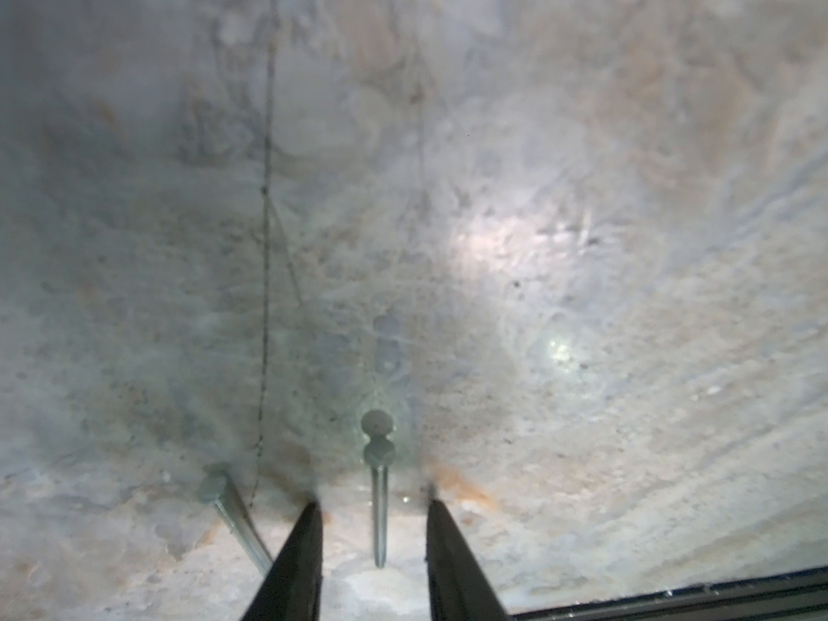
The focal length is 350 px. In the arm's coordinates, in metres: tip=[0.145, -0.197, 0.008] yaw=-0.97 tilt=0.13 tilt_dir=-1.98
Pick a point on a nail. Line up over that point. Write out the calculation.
Nail: at (380, 516)
Going straight down, the gripper lands at: (372, 512)
Offset right in the image: about 0.002 m
Offset up in the image: about -0.003 m
Image right, in the arm's axes = (cos(yaw), sin(yaw)) = (cos(-0.97), sin(-0.97)) = (0.565, -0.825)
Image up, in the arm's axes = (-sin(yaw), cos(yaw)) = (0.825, 0.565)
Move = offset right * image right + offset up * image up = 0.002 * (0.565, -0.825) + (-0.003) * (0.825, 0.565) = (-0.001, -0.003) m
Target = tip + move = (0.145, -0.197) + (-0.001, -0.003) = (0.144, -0.200) m
Distance to move = sqrt((-0.001)^2 + (-0.003)^2) = 0.003 m
Lined up to begin with (within 0.02 m)? 0.003 < 0.02, so yes
